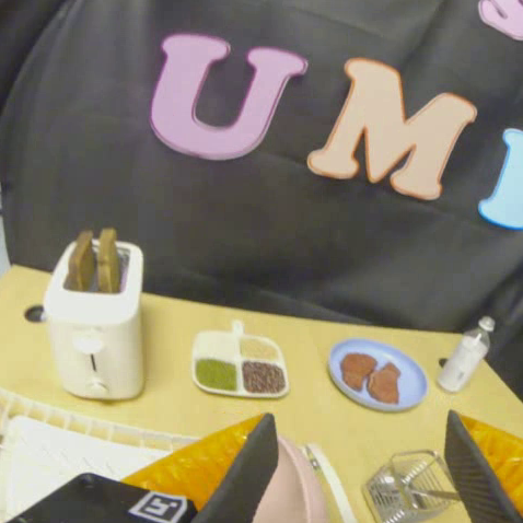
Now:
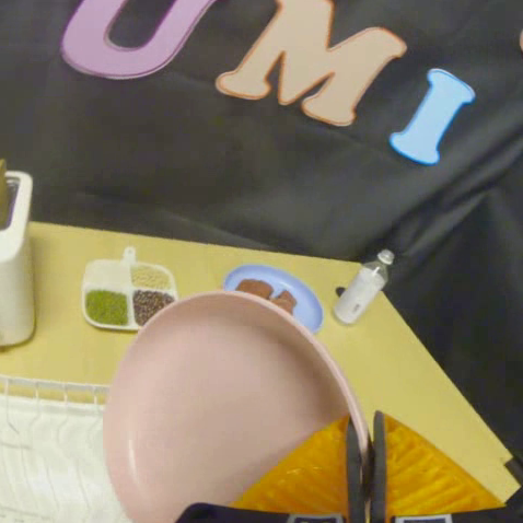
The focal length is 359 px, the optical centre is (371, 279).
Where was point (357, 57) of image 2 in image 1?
[433, 127]
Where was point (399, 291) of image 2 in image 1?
[502, 357]
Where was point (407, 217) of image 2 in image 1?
[504, 283]
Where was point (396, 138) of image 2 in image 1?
[484, 206]
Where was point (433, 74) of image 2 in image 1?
[508, 135]
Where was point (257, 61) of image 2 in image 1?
[342, 139]
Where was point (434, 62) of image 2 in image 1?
[506, 122]
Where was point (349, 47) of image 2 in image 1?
[424, 117]
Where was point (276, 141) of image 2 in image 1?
[369, 218]
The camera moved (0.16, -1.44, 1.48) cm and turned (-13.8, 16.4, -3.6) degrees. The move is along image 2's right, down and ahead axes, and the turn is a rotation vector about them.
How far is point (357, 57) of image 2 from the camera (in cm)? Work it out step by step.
Match in image 1: (433, 127)
Lens distortion: too large to triangulate
Estimated depth ≈ 68.9 cm
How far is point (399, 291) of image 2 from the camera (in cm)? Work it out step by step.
Match in image 1: (502, 357)
Lens distortion: too large to triangulate
Estimated depth ≈ 139.7 cm
